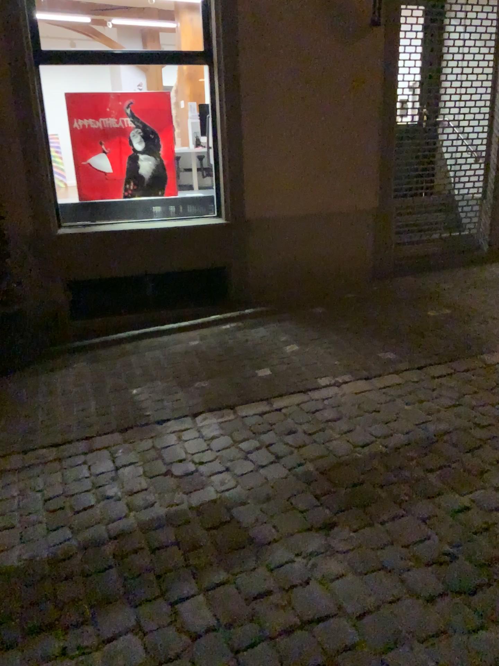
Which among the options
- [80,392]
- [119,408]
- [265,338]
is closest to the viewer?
[119,408]

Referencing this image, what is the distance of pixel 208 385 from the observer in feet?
12.2

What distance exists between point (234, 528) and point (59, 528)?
779mm

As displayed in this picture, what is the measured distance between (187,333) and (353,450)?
7.29 ft

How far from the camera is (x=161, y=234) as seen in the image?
16.2ft

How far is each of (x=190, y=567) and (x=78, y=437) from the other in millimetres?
1423

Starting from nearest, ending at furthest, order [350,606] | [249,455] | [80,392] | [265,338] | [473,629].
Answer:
1. [473,629]
2. [350,606]
3. [249,455]
4. [80,392]
5. [265,338]

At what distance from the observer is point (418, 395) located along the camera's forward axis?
334cm

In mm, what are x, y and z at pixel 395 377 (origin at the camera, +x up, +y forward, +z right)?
(-336, 3617, 958)

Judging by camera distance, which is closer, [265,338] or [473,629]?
[473,629]

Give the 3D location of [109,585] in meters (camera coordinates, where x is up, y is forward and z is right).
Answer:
(-0.95, 2.03, -0.51)

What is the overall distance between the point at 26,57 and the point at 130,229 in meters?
1.51

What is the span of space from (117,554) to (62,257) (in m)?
3.09

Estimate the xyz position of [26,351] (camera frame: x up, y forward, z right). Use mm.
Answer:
(-198, 4289, -1723)

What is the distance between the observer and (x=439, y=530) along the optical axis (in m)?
2.12

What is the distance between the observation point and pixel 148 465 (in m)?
2.84

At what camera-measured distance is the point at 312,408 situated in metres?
3.30

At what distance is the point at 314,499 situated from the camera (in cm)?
240

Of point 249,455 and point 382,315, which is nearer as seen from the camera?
point 249,455

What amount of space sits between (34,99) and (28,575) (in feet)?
11.9

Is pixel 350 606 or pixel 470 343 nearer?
pixel 350 606

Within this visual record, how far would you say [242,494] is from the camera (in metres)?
2.50

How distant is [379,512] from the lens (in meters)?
2.27
